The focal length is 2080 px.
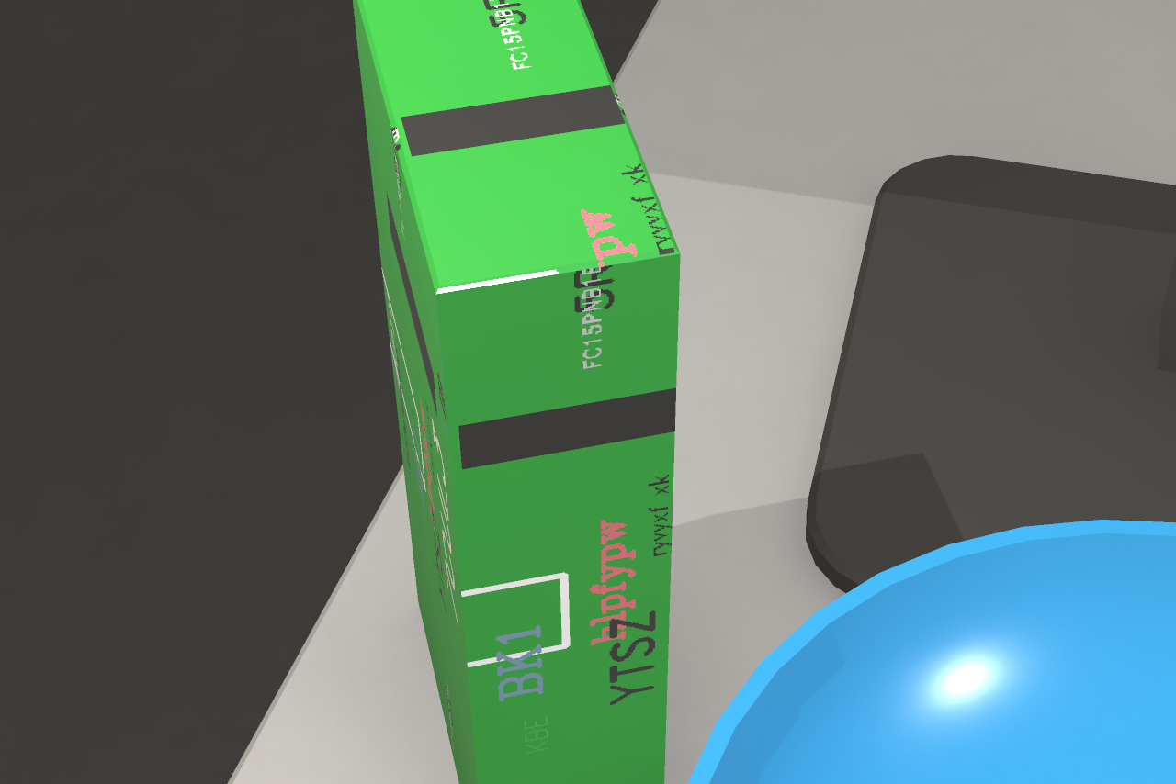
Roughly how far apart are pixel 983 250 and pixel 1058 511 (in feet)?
0.319

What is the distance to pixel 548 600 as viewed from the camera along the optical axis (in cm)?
37.7

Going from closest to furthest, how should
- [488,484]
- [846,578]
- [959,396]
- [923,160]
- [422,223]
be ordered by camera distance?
[422,223] < [488,484] < [846,578] < [959,396] < [923,160]

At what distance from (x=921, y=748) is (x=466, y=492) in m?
0.087

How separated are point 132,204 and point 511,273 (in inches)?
59.96

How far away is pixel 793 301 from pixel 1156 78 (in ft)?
0.517

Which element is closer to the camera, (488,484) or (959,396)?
(488,484)

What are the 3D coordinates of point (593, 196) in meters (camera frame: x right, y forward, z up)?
(0.001, 0.332, 0.031)

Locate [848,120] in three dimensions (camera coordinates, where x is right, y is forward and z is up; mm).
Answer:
(80, 639, 84)

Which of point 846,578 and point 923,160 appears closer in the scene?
point 846,578

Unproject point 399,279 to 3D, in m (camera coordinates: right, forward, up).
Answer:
(-0.035, 0.387, 0.021)

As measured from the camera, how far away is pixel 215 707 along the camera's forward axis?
4.656 feet

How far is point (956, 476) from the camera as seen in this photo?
52.4 cm

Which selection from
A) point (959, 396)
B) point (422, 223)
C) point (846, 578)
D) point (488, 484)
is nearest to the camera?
point (422, 223)

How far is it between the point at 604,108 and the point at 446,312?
0.051m

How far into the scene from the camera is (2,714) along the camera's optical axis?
1.416 meters

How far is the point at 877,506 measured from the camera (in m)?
0.517

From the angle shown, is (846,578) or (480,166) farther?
(846,578)

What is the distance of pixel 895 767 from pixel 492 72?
0.441 ft

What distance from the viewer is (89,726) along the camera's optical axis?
1.409 metres

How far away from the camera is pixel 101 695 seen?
1427 mm

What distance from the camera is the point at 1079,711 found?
0.348 meters

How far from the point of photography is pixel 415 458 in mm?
427
